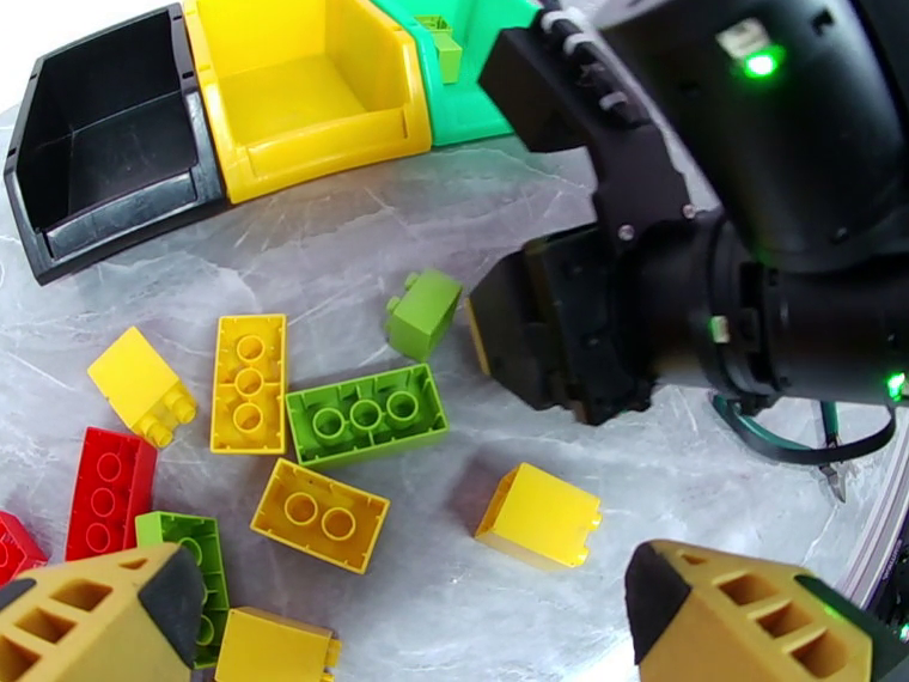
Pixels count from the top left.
If the long green brick at (367, 414) started tipping sideways toward the yellow block at (542, 515), which side of the long green brick at (367, 414), right or left as the camera sees it, would need a brace?
Right
If the arm on the image's right takes whichever of the two is further right, which does it take, the yellow block at (542, 515) or the long green brick at (367, 414)?
The yellow block
